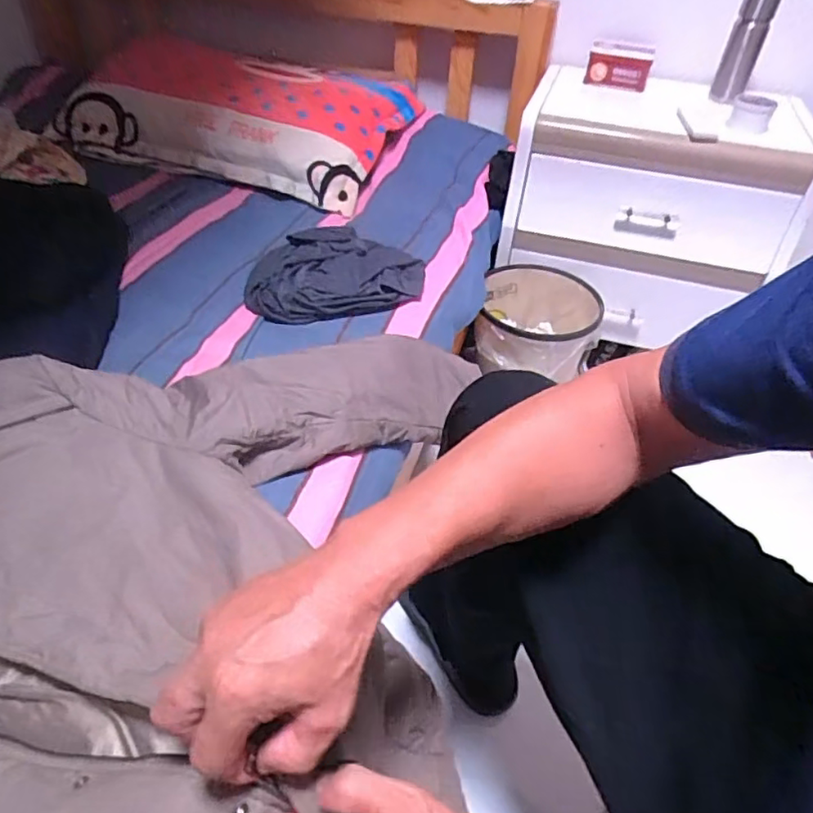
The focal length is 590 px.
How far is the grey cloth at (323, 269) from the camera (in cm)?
89.0
